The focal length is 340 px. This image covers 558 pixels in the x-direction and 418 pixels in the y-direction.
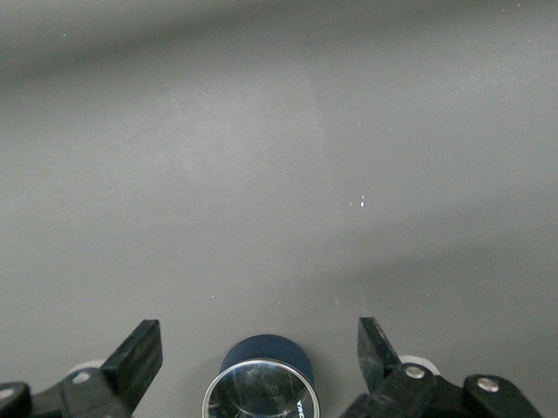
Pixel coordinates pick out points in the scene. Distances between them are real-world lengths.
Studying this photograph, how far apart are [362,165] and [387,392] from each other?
456 mm

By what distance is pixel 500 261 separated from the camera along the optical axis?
537 mm

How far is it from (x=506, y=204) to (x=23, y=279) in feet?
2.62

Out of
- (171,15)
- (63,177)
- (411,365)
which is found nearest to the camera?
(411,365)

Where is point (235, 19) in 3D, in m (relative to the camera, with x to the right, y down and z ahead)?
(-0.069, -0.288, 0.501)

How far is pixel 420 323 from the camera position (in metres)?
0.56

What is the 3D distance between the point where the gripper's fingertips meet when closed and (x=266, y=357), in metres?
0.36

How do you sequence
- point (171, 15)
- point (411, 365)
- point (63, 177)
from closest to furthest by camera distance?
point (411, 365)
point (171, 15)
point (63, 177)

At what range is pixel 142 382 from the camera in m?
0.13

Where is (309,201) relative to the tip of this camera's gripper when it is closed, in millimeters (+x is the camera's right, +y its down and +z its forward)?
(53, -80, 369)

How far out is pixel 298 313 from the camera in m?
0.56

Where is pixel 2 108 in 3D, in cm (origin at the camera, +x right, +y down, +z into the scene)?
(-44.2, -16.5, 53.0)

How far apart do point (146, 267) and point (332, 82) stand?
42.0 centimetres

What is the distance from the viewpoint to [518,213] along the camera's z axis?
52.6 centimetres

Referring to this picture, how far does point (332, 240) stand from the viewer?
541mm

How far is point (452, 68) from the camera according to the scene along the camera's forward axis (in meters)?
0.50

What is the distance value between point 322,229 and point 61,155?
43.4cm

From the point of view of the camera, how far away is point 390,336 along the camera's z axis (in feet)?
1.84

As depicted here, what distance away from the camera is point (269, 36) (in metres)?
0.50

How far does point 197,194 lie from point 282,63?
0.791ft

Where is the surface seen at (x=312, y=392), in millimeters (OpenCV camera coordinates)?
(44, 257, 480)

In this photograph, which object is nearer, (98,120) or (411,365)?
(411,365)

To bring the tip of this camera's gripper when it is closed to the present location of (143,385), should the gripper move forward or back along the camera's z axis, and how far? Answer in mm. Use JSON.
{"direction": "back", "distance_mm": 31}

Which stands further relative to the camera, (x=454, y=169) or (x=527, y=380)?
(x=527, y=380)

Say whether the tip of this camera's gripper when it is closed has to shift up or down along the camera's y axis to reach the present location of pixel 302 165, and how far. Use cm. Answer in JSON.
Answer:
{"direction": "up", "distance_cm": 13.6}

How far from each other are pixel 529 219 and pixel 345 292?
310 millimetres

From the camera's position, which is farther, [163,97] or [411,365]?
[163,97]
